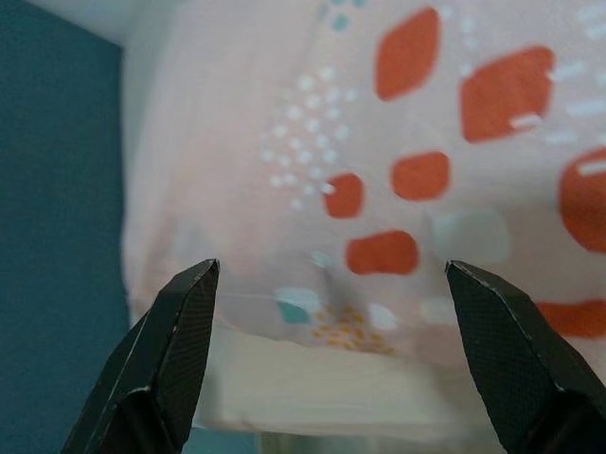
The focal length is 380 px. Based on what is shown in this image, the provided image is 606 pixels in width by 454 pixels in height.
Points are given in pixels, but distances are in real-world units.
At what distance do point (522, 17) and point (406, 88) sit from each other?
0.043m

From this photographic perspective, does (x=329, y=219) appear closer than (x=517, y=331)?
No

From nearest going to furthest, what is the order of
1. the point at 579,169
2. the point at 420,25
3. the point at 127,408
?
the point at 127,408
the point at 579,169
the point at 420,25

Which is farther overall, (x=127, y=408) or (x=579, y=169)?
(x=579, y=169)

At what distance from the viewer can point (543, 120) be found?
0.117 m

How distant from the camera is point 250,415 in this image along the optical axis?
17.25 inches

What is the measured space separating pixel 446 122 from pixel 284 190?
8.7 cm

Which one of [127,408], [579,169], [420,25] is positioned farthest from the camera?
[420,25]

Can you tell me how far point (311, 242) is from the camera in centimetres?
18.5

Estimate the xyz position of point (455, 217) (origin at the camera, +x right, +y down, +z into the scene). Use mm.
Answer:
(54, -2, 136)

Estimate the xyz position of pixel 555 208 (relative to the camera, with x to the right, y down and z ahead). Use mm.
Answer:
(76, -4, 116)

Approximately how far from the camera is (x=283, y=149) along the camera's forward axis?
20.2cm

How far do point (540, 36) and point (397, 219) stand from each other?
76mm

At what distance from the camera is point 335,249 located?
175mm

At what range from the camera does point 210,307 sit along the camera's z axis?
0.101 meters

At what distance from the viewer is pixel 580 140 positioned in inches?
4.34

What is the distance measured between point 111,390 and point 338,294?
12.6cm

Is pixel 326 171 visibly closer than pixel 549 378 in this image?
No

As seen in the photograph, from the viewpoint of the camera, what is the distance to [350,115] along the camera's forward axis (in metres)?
0.172

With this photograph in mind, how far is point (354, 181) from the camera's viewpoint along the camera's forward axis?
167mm

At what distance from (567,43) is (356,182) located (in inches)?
3.32

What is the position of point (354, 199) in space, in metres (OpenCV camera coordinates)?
(0.022, -0.010, 0.166)
